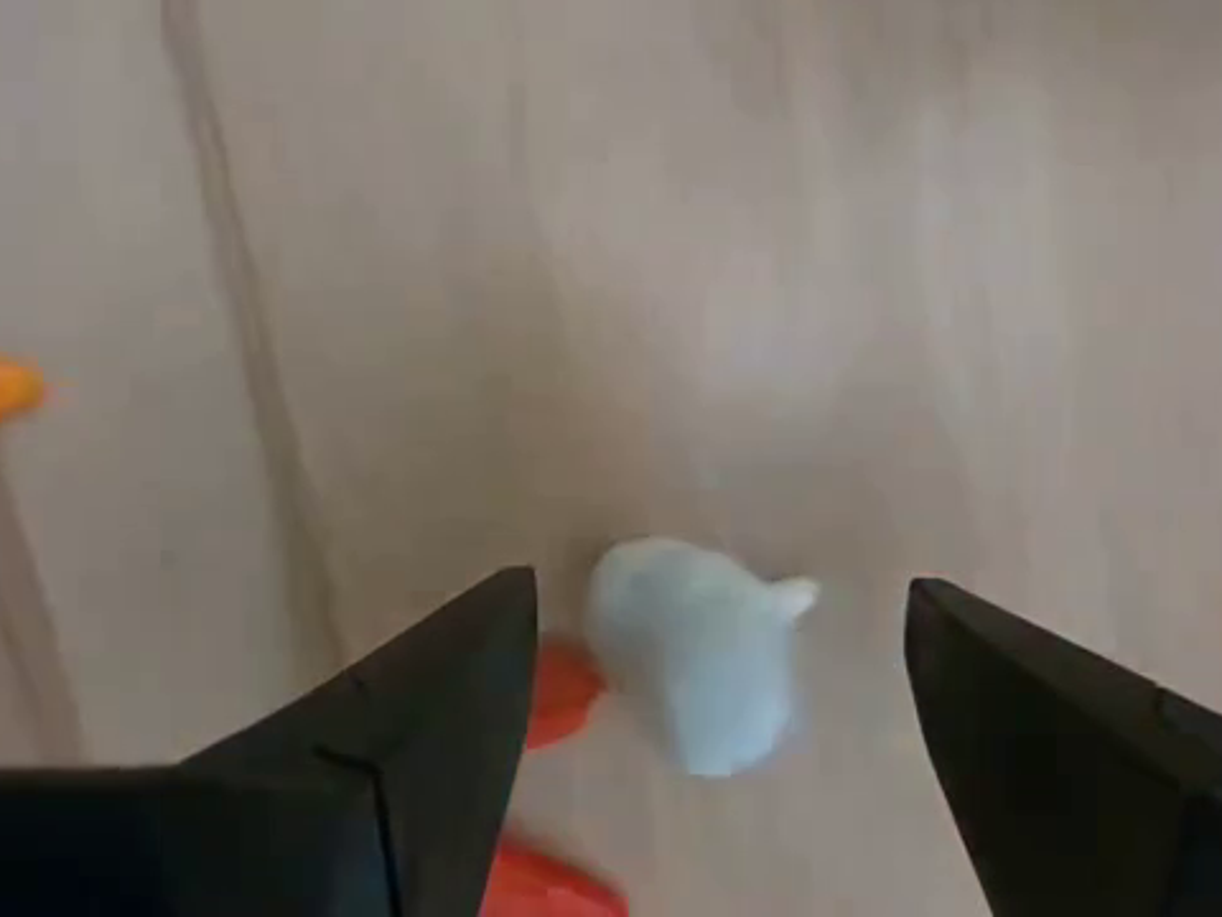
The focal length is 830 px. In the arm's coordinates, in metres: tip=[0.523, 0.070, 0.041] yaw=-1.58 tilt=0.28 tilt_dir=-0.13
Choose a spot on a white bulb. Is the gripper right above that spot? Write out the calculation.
White bulb: at (701, 653)
Going straight down, the gripper lands at: (716, 568)
Error right in the image ≈ -0.003 m
Error up in the image ≈ -0.012 m
Image right, in the arm's axes = (cos(yaw), sin(yaw)) = (cos(-1.58), sin(-1.58)) = (-0.009, -1.000)
Image up, in the arm's axes = (-sin(yaw), cos(yaw)) = (1.000, -0.009)
Move = error right × image right + error up × image up = -0.003 × (-0.009, -1.000) + (-0.012) × (1.000, -0.009) = (-0.012, 0.003) m
New position = tip + move = (0.523, 0.070) + (-0.012, 0.003) = (0.511, 0.073) m
Distance to move = √((-0.012)² + 0.003²) = 0.012 m
Lined up (within 0.02 m)? 0.012 < 0.02, so yes
